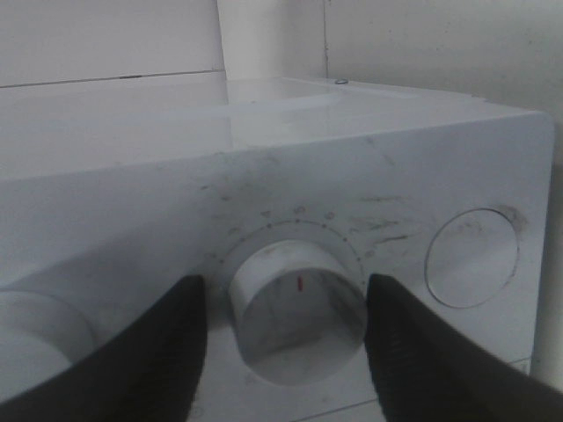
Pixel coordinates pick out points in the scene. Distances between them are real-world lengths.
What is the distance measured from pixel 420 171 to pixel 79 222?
0.096 meters

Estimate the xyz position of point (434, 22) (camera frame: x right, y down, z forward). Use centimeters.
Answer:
(7.8, -8.7, 22.5)

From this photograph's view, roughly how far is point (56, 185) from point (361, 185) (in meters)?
0.081

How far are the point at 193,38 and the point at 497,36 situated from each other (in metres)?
0.721

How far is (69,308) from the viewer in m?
0.115

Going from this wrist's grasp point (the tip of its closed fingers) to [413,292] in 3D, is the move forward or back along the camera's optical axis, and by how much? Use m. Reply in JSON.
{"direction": "forward", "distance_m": 0.023}

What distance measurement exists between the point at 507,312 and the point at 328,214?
0.262ft

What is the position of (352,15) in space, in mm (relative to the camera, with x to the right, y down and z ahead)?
(51, -128, 317)

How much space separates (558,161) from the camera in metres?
0.163

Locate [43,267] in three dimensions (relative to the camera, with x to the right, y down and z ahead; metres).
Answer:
(-0.060, 0.019, 0.111)

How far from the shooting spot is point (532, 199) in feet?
0.478

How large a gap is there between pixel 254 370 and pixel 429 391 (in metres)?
0.052

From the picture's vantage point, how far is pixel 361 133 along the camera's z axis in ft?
0.415

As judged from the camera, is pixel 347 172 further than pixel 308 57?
No

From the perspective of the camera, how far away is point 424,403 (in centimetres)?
8.1

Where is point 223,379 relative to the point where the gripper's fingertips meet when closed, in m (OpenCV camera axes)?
(-0.018, 0.025, 0.014)

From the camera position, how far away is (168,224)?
117mm

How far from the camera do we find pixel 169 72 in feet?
2.679

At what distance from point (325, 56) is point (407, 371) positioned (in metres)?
0.325

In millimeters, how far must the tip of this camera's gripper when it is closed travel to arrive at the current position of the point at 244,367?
28

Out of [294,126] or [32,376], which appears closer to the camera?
[32,376]

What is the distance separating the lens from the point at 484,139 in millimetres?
135

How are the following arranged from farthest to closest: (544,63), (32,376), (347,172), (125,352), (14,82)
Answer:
1. (14,82)
2. (544,63)
3. (347,172)
4. (32,376)
5. (125,352)

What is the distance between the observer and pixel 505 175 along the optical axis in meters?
0.140

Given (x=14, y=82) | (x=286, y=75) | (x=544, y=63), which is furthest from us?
(x=14, y=82)

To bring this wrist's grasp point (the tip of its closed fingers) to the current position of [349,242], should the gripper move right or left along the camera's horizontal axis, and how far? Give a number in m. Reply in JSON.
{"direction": "right", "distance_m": 0.020}

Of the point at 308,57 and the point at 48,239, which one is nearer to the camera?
the point at 48,239
